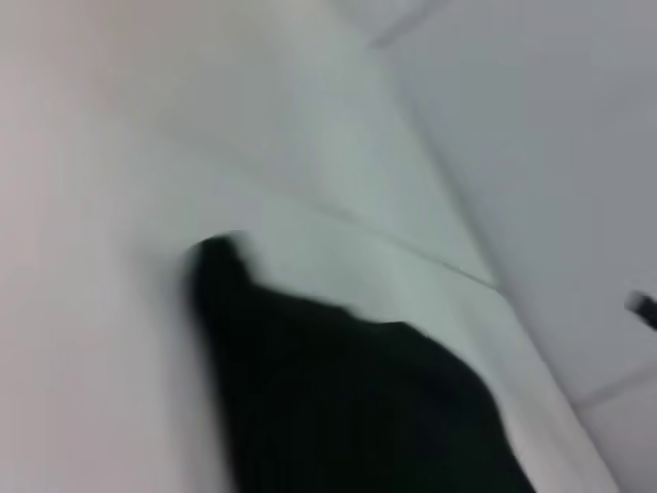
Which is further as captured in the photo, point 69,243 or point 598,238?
point 598,238

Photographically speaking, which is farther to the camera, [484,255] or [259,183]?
[484,255]

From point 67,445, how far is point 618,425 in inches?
32.67

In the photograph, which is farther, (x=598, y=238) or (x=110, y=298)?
(x=598, y=238)

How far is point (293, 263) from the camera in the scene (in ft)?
1.489

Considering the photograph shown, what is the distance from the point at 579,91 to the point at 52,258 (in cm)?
92.1

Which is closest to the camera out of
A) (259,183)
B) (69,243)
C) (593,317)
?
(69,243)

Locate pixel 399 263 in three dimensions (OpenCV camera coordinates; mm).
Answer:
(81, 13, 646)

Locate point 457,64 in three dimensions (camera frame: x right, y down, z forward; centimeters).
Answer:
(24.2, -33.3, 112.2)

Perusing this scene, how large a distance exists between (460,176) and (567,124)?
0.604ft

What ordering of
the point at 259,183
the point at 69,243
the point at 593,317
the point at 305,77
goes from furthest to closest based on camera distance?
the point at 593,317 → the point at 305,77 → the point at 259,183 → the point at 69,243

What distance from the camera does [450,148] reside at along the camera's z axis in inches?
43.26

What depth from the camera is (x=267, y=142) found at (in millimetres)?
529

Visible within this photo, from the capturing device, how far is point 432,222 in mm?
828

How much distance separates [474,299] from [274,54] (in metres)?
0.394

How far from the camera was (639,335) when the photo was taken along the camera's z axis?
879 mm

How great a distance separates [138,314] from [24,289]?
56 millimetres

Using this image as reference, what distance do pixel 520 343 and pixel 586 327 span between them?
11.8cm

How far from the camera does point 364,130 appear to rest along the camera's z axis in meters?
0.787

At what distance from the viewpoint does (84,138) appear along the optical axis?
33.9cm

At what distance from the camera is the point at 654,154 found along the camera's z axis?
0.914 meters

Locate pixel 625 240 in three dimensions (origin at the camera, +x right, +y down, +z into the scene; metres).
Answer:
(0.439, -0.014, 0.912)

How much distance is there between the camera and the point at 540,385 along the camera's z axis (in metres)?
0.834
